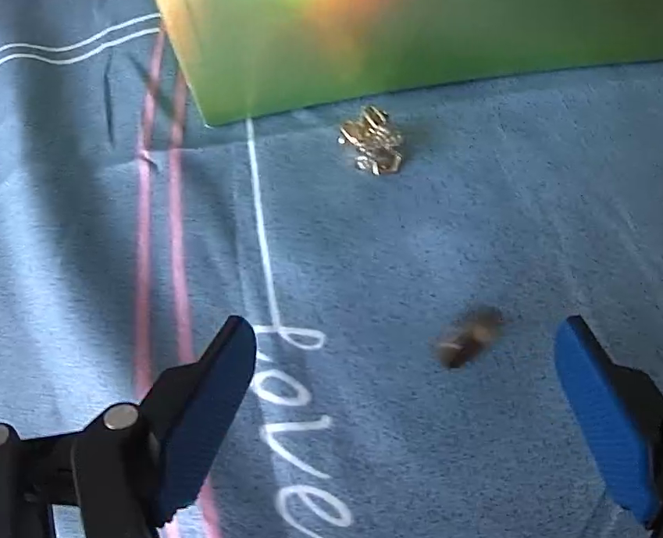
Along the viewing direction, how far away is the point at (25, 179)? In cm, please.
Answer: 18.2 centimeters.
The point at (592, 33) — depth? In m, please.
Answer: 0.159 meters.
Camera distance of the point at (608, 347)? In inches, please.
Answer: 5.2 inches.
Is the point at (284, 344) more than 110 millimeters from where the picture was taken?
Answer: Yes.
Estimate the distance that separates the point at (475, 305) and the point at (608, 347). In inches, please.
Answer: 1.8 inches.
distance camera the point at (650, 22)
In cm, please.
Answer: 15.3 centimeters.
